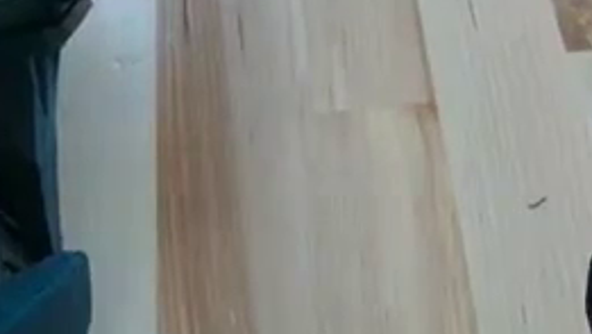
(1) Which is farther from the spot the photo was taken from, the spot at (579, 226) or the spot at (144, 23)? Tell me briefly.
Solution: The spot at (144, 23) is farther.
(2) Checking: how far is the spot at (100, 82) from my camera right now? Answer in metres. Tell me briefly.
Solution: 0.255 m, roughly.
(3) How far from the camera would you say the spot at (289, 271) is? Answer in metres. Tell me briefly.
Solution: It's 0.222 m away.
